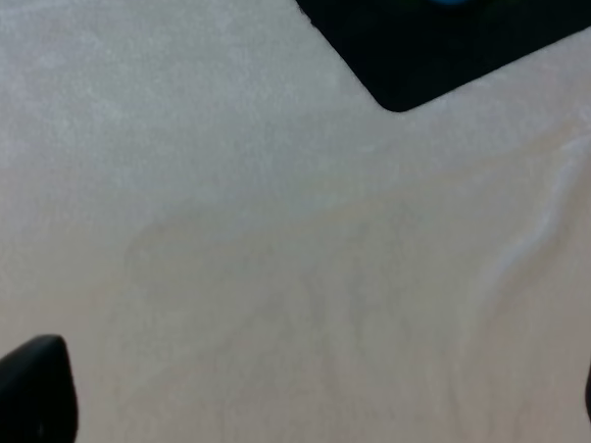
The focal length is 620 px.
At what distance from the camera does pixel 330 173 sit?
418 millimetres

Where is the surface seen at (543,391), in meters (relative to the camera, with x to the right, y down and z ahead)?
(0.045, 0.031, 0.112)

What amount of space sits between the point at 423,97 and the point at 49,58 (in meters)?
0.278

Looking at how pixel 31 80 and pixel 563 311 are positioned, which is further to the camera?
pixel 31 80

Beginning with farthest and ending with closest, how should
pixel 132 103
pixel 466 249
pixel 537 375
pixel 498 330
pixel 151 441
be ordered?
pixel 132 103, pixel 466 249, pixel 498 330, pixel 151 441, pixel 537 375

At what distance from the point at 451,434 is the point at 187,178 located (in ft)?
0.744

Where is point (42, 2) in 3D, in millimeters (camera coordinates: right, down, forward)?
(-200, -173, 499)

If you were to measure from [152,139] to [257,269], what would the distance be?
12.5 centimetres

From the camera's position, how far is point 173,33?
483mm

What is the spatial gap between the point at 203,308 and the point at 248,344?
0.035m

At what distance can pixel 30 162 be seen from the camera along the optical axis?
420 mm

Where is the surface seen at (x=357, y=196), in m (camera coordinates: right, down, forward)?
(0.041, -0.017, 0.409)

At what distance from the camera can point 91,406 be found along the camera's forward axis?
96 millimetres

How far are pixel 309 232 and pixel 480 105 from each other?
0.539ft

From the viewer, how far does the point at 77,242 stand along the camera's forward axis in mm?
390

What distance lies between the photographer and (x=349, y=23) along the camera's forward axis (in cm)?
49.0

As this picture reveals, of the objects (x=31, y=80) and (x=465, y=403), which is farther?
(x=31, y=80)

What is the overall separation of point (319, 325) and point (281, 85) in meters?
0.189

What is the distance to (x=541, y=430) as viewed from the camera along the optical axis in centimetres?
11.4

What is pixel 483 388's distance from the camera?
34.6 cm

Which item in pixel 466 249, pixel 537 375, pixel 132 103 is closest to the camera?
pixel 537 375

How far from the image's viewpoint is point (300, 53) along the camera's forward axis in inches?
18.65

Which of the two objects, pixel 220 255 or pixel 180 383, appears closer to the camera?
pixel 180 383
